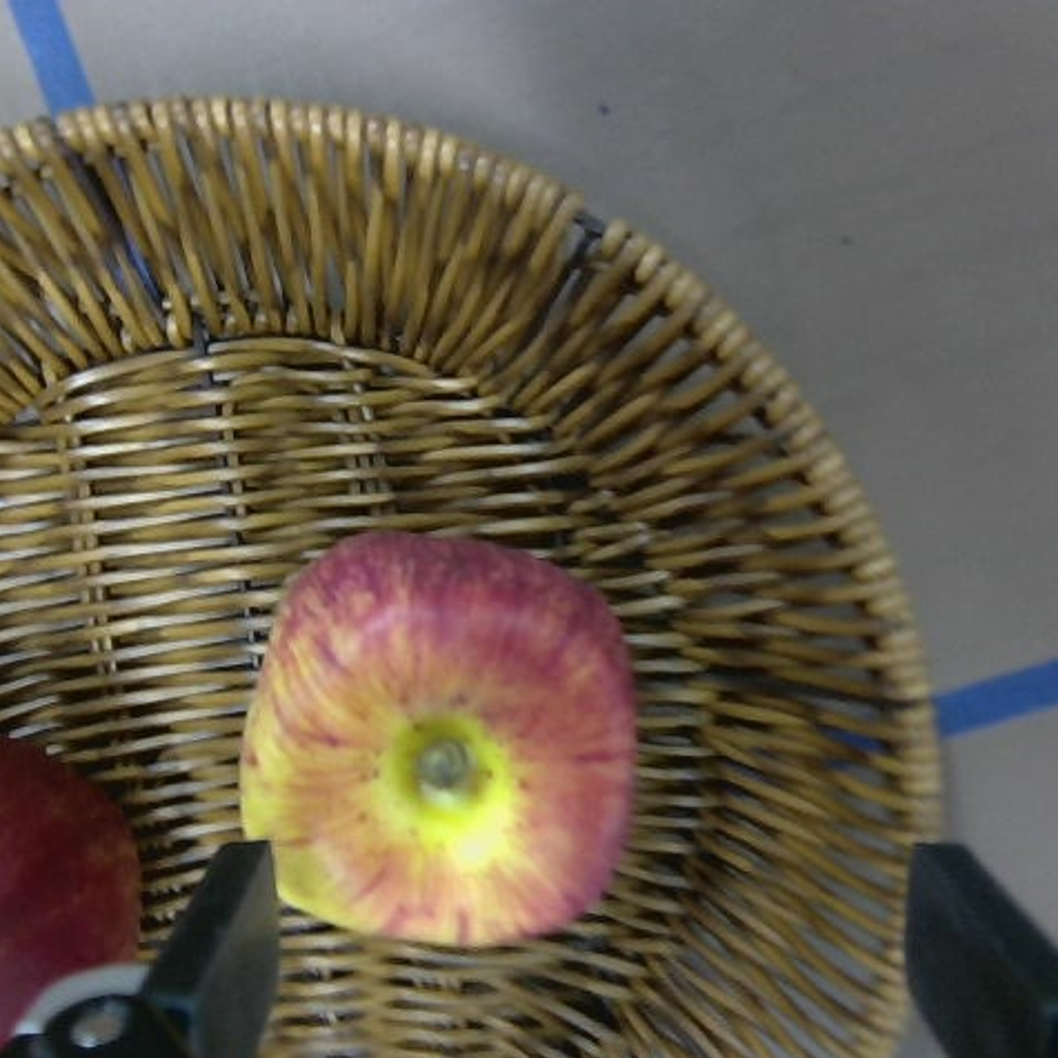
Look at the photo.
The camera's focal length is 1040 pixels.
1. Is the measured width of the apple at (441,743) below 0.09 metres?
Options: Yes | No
Yes
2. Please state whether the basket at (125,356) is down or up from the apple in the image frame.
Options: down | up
up
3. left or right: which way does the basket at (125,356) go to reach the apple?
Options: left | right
right
